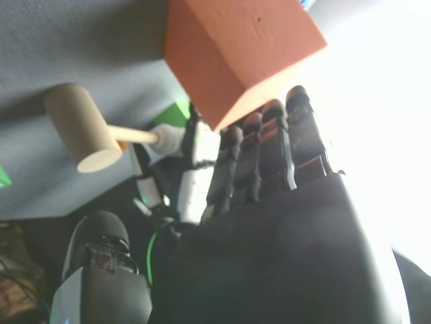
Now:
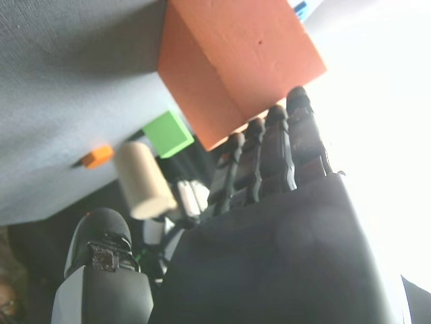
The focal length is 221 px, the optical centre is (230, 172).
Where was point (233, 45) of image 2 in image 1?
[233, 22]
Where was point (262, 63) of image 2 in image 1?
[261, 37]
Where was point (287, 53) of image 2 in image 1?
[286, 28]
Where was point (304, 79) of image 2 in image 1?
[303, 54]
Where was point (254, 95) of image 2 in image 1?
[254, 67]
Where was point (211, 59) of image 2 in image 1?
[212, 35]
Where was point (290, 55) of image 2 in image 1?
[289, 29]
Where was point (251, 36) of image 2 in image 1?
[250, 13]
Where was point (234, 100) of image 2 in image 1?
[235, 72]
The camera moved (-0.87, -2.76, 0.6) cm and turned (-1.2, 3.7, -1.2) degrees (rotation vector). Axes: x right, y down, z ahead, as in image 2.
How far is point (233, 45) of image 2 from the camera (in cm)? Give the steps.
In image 1: (233, 22)
Lens distortion: small
With the camera's turn undone = (233, 22) rotated by (1.2, -3.7, 1.2) degrees = (222, 15)
Parallax in y = 15 − 45 = -30 px
Pixels from centre = 15 − 172 = -157 px
Depth = (focal length × move down − pixels from centre × move ahead) / parallax = (221 × (-2.76) − (-157) × 0.6) / (-30) = (-609.96 − (-94.2)) / (-30) = -515.76 / (-30) = 17.2 cm
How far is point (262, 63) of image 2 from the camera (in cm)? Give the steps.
In image 1: (261, 37)
Lens distortion: small
With the camera's turn undone = (261, 37) rotated by (1.2, -3.7, 1.2) degrees = (250, 32)
Parallax in y = 32 − 63 = -31 px
Pixels from centre = 32 − 172 = -140 px
Depth = (focal length × move down − pixels from centre × move ahead) / parallax = (221 × (-2.76) − (-140) × 0.6) / (-31) = (-609.96 − (-84)) / (-31) = -525.96 / (-31) = 17.0 cm
